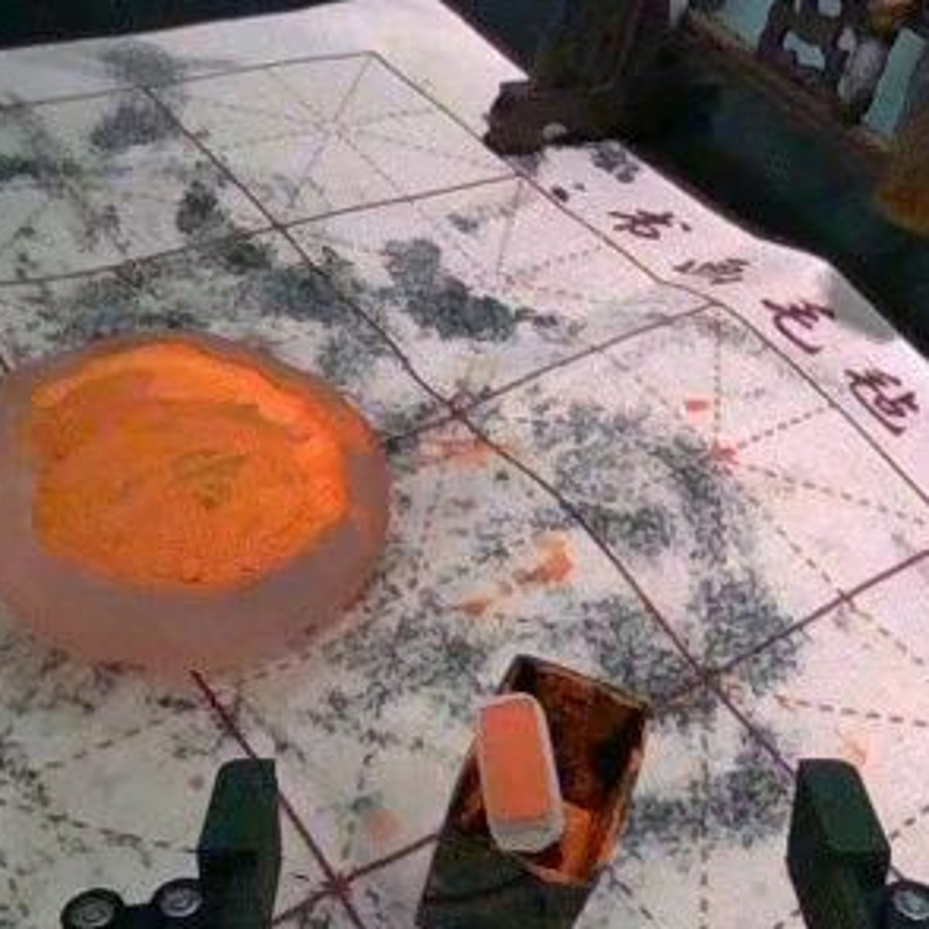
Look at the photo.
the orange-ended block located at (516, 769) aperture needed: 12 mm
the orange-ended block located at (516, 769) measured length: 24 mm
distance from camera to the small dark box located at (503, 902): 205 mm
